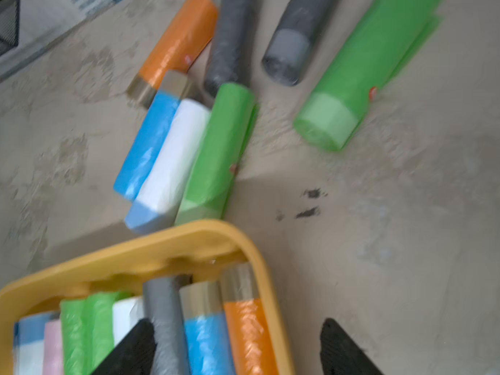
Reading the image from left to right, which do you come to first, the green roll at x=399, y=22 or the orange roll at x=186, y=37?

the orange roll

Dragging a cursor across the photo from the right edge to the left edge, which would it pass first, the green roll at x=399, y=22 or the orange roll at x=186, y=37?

the green roll

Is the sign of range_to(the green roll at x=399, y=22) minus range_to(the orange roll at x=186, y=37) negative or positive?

negative

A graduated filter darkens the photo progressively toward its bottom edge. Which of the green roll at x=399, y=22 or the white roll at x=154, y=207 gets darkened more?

the white roll

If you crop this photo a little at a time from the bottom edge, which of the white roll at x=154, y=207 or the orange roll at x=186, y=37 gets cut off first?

the white roll

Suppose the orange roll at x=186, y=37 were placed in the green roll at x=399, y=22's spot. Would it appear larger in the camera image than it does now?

yes

